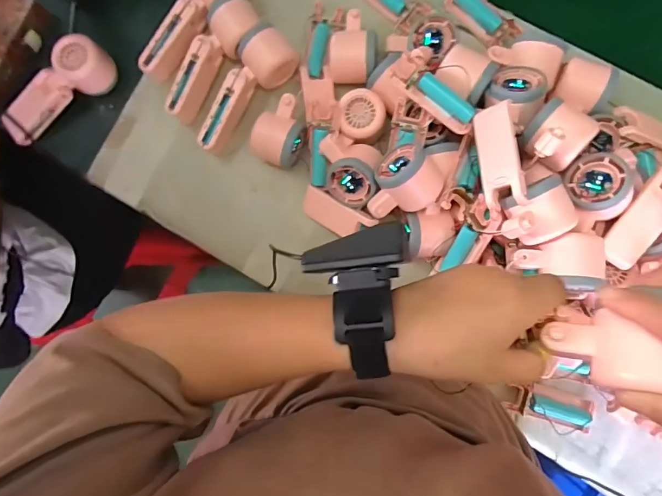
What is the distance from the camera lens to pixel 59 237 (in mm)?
674

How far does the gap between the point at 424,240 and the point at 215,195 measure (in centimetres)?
27.3

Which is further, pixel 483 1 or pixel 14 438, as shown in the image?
pixel 483 1

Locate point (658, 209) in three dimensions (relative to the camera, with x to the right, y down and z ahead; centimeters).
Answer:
(32.7, -3.9, 42.5)

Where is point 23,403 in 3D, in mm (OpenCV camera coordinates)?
(-151, 77, 216)

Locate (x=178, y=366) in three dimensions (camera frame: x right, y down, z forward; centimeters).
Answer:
(-9.2, 7.1, 26.3)

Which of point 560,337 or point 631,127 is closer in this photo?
point 560,337

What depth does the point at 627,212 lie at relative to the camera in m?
0.432

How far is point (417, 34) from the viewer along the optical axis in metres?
0.493

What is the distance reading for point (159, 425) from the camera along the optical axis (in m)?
0.234

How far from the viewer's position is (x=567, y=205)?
1.373 ft

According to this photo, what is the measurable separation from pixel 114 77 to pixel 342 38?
0.985 feet

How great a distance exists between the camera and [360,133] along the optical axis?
0.501m

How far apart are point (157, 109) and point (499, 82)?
0.410 m

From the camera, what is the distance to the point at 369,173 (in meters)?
0.462

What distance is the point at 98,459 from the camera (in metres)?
0.196

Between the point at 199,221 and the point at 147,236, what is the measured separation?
52.4 cm

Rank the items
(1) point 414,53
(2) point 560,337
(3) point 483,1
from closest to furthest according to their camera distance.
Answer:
(2) point 560,337
(1) point 414,53
(3) point 483,1

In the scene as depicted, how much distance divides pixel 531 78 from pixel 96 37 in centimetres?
53.5

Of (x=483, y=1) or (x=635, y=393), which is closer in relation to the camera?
(x=635, y=393)

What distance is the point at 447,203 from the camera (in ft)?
1.514

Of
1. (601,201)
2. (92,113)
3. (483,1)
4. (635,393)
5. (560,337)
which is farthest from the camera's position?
(92,113)

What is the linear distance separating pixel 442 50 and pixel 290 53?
0.576 feet
